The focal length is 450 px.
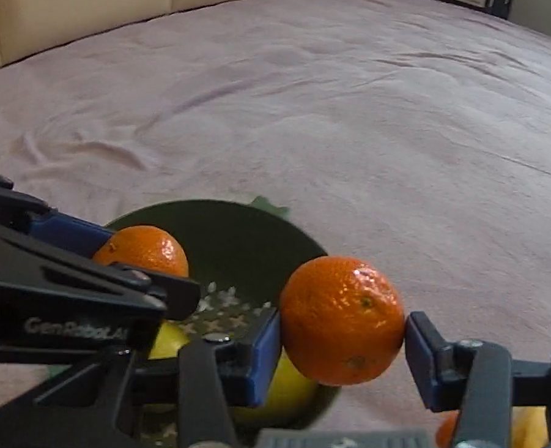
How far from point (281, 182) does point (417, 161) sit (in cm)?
18.2

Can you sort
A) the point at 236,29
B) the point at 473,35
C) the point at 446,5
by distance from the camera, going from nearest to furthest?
the point at 236,29 < the point at 473,35 < the point at 446,5

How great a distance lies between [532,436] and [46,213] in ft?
0.902

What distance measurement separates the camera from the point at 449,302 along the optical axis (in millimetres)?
375

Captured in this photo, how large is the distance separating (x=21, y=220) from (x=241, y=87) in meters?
0.586

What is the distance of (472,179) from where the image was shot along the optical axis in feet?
1.753

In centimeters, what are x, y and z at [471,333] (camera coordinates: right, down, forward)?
(16.0, 9.2, 34.8)

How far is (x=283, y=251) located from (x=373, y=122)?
1.200ft

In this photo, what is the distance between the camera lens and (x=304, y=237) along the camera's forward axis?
1.056ft

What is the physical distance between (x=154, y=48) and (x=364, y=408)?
80.8cm

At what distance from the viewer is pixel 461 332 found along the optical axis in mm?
349

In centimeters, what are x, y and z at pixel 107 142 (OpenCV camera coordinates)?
(-22.1, -10.3, 56.2)

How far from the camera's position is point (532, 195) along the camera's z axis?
1.669 feet

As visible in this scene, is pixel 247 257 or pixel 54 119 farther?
pixel 54 119

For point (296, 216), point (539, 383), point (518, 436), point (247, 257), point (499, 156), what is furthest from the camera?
point (499, 156)

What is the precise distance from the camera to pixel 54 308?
3.74 inches

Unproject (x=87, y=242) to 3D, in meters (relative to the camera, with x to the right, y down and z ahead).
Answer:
(-0.087, 0.009, 0.199)

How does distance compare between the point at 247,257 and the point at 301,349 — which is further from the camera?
the point at 247,257

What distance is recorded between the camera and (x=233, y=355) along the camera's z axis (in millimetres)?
106

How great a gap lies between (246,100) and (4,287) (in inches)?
24.63

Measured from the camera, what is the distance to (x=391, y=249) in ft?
1.408

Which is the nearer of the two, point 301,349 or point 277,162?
point 301,349

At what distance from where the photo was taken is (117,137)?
57.9 cm
